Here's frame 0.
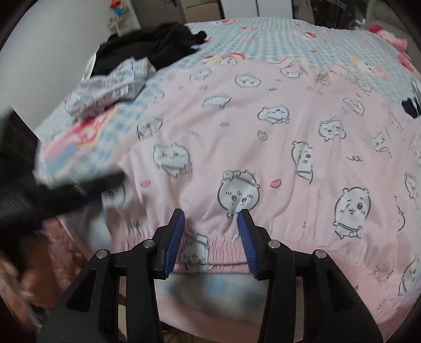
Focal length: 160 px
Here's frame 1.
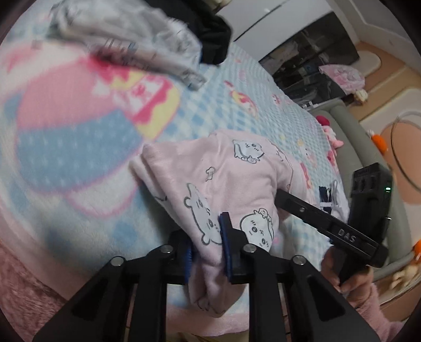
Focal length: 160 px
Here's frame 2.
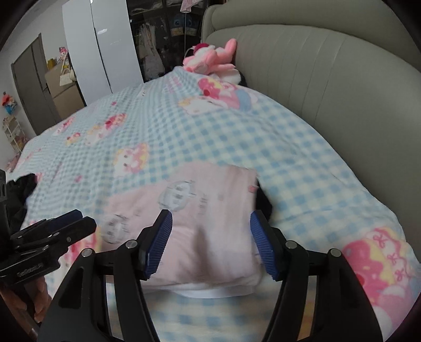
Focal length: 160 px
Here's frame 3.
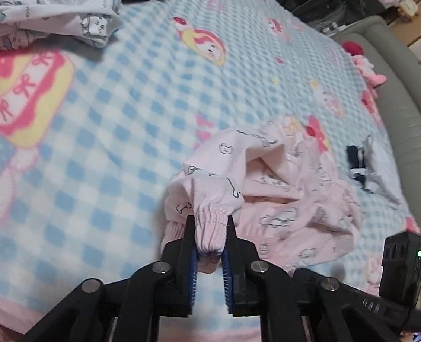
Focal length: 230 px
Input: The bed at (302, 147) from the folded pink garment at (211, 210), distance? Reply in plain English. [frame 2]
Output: Best guess: 24.0 cm.
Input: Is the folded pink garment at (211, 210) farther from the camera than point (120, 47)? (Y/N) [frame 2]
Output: N
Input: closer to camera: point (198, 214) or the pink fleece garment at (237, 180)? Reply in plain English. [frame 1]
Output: Point (198, 214) is nearer the lens.
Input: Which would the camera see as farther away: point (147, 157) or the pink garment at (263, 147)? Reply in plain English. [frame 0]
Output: point (147, 157)
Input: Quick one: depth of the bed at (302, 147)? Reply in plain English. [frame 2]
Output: Approximately 27.6 cm.
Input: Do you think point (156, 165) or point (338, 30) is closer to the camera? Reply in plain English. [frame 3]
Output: Point (156, 165) is the nearer one.
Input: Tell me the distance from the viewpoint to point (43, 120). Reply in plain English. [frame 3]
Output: About 14.4 cm from the camera.
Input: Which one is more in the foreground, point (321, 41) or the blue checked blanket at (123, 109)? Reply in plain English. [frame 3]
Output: The blue checked blanket at (123, 109) is in front.
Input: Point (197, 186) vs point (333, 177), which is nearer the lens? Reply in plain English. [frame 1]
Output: That's point (197, 186).
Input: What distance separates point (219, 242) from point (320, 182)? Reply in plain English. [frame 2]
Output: They're about 18.9 cm apart.
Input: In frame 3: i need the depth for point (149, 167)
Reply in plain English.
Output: I'd estimate 19.5 cm.
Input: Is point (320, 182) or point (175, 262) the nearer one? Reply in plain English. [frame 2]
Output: Point (175, 262) is closest.
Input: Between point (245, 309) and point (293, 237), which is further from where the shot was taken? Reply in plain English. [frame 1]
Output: It's point (293, 237).
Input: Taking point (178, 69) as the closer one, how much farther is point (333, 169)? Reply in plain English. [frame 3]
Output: Approximately 16.2 cm.
